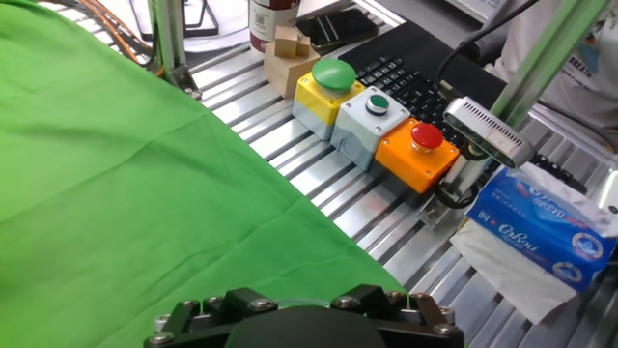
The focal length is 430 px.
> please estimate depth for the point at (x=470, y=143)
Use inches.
17.3
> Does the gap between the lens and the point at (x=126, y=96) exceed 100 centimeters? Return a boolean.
false
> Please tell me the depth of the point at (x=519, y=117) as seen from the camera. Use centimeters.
43.8
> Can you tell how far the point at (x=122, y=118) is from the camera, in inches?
22.7
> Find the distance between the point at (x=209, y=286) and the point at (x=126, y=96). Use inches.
12.1
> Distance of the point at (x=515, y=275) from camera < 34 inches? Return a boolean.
true
